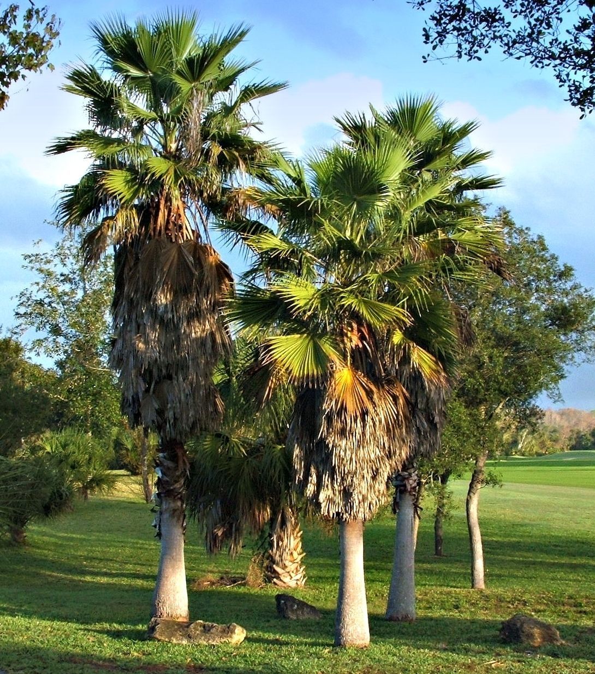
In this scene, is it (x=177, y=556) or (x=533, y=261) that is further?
(x=533, y=261)

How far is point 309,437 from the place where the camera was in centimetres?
1274

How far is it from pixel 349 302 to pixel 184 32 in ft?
18.8

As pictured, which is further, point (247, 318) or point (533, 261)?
point (533, 261)

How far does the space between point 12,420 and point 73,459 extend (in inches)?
122

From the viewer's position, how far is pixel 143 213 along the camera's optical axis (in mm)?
15109

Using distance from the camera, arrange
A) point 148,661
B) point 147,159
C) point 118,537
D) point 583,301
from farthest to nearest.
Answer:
point 118,537 > point 583,301 > point 147,159 > point 148,661

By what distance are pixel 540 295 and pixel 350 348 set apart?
8.65 m

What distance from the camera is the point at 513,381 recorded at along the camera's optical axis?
19.2 m

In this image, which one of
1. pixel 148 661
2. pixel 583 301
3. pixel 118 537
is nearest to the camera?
pixel 148 661

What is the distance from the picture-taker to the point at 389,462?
42.0 feet

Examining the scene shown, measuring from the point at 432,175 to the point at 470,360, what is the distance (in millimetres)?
5357

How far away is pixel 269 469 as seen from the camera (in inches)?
666

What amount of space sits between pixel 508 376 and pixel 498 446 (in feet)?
6.36

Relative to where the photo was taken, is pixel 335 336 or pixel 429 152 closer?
pixel 335 336

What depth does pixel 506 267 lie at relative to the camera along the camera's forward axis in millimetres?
16938

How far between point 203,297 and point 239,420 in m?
3.20

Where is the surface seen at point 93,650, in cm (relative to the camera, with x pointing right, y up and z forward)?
(-299, -459, 1195)

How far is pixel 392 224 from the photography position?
43.1ft

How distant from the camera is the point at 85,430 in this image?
35562 mm

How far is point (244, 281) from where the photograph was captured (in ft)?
43.9

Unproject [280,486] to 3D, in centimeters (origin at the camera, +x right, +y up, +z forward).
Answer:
(-36, -315, 1725)

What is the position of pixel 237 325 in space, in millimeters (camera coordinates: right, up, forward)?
(-946, 186, 12930)
